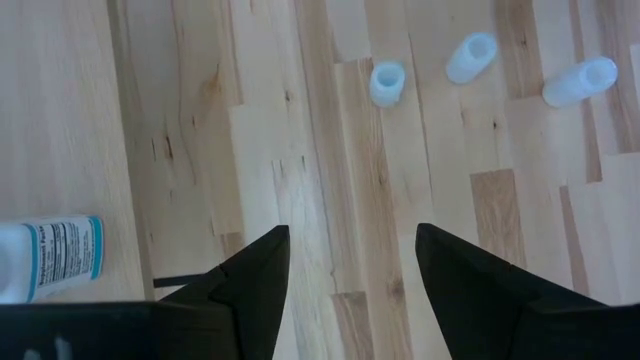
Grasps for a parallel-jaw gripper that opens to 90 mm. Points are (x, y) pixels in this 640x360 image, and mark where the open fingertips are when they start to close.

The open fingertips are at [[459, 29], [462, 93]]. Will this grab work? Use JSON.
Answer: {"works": true}

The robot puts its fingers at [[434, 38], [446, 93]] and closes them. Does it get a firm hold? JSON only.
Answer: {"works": false, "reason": "slips"}

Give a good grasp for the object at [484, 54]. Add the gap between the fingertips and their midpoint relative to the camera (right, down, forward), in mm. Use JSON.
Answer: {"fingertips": [[448, 44], [488, 77]], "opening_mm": 52, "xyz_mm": [147, -124, 326]}

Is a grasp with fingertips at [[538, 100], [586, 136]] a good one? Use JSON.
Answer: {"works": false, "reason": "misses"}

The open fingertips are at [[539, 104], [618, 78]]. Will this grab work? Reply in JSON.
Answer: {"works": true}

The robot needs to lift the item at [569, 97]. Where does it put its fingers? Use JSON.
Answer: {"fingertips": [[562, 60], [586, 109]]}

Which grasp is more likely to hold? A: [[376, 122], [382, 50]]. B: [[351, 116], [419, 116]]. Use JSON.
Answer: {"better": "A", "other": "misses"}

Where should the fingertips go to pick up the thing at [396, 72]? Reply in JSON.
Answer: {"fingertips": [[360, 81], [410, 93]]}

